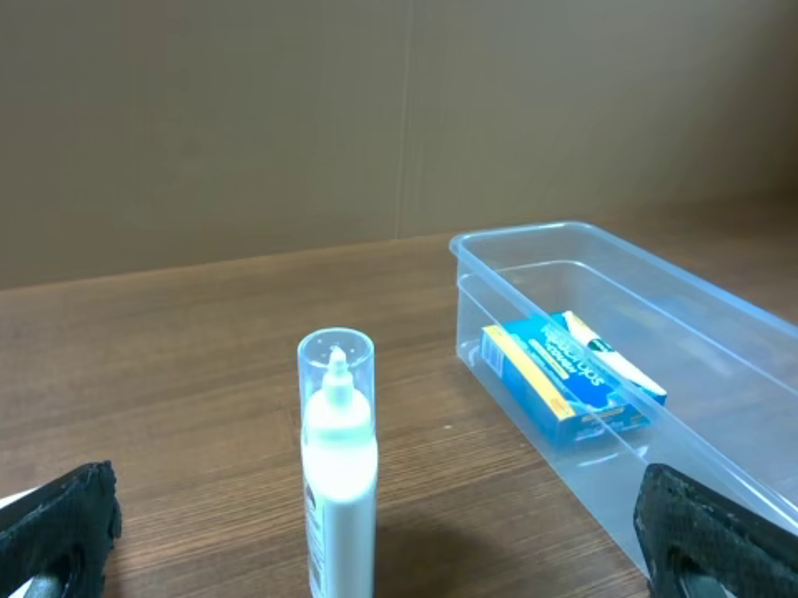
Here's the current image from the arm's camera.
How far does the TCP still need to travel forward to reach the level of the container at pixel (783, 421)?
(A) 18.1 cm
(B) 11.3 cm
A
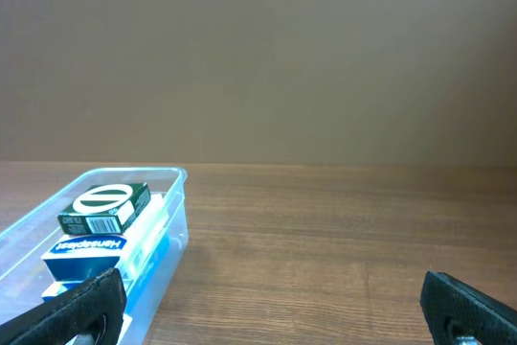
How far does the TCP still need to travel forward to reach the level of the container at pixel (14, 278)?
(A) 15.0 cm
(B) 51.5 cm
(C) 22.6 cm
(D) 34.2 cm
A
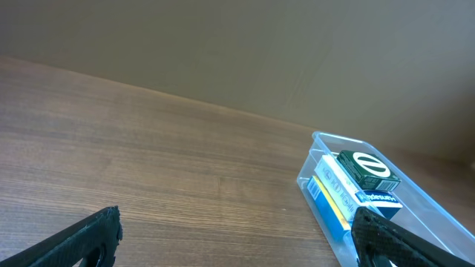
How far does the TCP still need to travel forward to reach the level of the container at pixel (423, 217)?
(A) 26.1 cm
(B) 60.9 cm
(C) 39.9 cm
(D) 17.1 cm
D
